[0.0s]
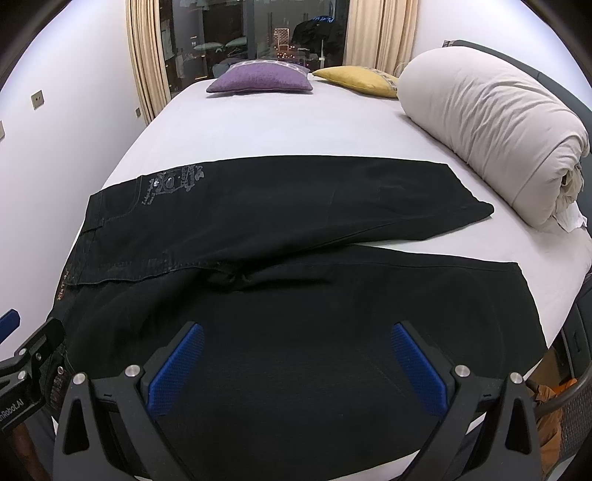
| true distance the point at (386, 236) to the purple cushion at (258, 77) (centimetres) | 78.9 |
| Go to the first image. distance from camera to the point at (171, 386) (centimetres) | 7.2 |
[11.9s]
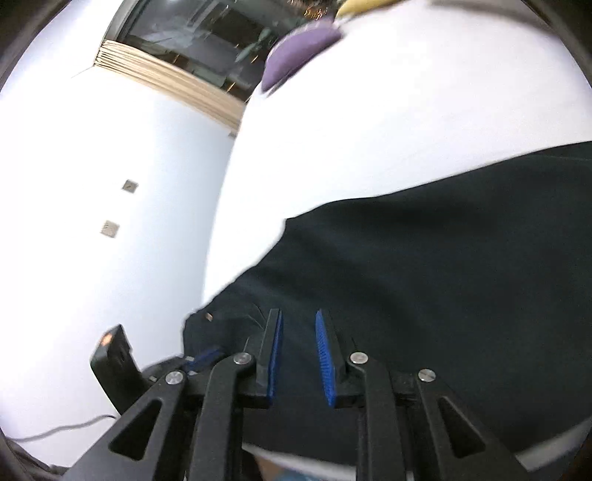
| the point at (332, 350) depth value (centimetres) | 8.6 |
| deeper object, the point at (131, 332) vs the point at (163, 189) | point at (163, 189) |
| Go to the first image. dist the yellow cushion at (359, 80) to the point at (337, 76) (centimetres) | 12.3 |
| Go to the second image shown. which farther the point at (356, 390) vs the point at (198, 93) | point at (198, 93) |
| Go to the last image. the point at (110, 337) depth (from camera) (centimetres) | 14.8 |
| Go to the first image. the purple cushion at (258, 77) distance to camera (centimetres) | 64.8 |
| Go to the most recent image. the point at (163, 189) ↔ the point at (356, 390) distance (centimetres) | 172.0 |
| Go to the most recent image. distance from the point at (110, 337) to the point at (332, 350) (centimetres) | 20.2 |
